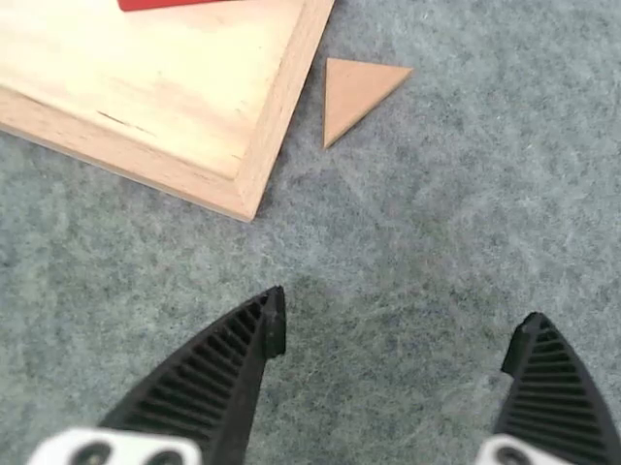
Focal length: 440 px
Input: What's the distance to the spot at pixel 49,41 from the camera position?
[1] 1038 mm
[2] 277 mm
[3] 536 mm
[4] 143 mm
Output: [4] 143 mm
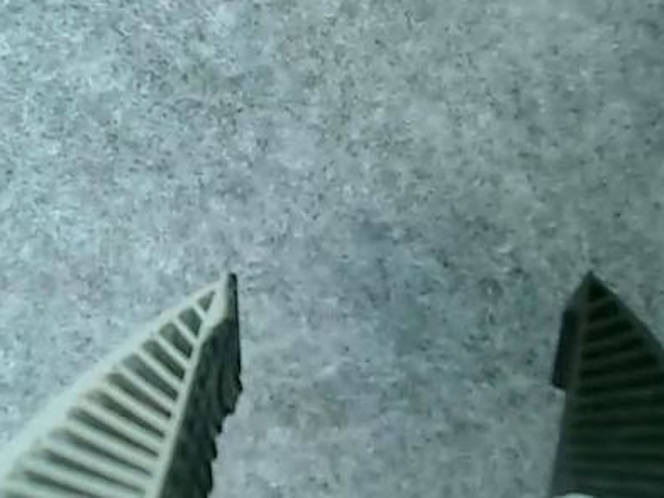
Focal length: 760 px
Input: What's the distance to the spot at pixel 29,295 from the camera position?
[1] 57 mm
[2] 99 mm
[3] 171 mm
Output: [3] 171 mm
